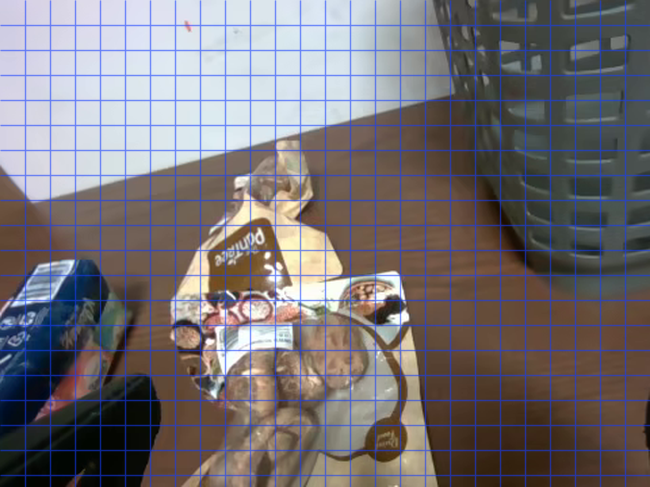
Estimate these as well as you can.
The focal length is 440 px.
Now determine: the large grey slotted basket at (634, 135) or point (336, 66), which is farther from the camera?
In terms of distance to the camera, between the large grey slotted basket at (634, 135) and point (336, 66) the larger belongs to point (336, 66).
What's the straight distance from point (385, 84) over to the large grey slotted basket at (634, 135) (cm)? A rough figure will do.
Point (385, 84) and the large grey slotted basket at (634, 135) are 44 centimeters apart.
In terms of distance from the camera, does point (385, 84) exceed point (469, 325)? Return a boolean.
True
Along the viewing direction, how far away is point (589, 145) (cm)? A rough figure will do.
The camera depth at point (589, 145) is 19 centimeters.
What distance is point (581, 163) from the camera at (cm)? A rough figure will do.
The photo places point (581, 163) at a depth of 19 centimeters.
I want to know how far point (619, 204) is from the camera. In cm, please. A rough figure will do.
From the viewpoint of this photo, point (619, 204) is 21 centimeters away.
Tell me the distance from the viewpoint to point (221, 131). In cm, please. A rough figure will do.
The distance from the camera to point (221, 131) is 64 centimeters.
